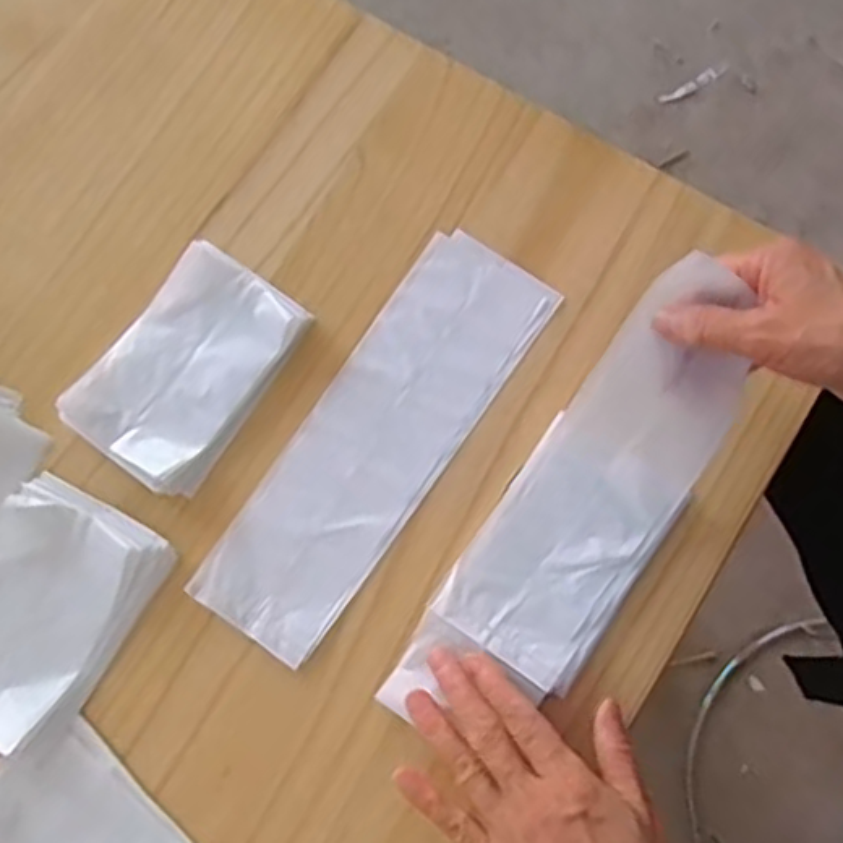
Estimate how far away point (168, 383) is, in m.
0.521
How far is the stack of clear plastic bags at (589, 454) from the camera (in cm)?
47.9
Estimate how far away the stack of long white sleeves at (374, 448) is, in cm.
52.8
